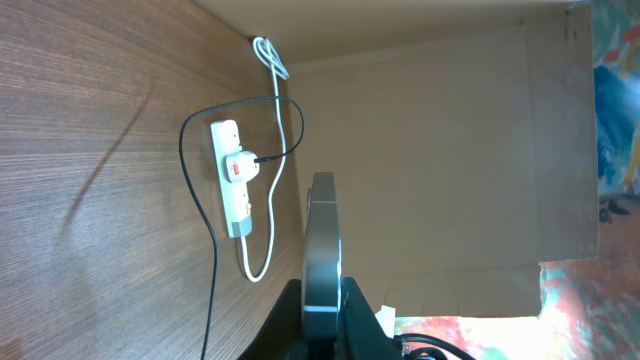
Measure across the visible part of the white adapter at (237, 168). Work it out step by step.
True size: about 20.4 cm
Edges: (230, 120), (248, 233)
Apparent size = sqrt((248 - 230)^2 + (233 - 120)^2) = 114 px
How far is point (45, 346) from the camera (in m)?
0.266
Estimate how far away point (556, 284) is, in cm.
210.7
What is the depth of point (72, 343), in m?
0.287
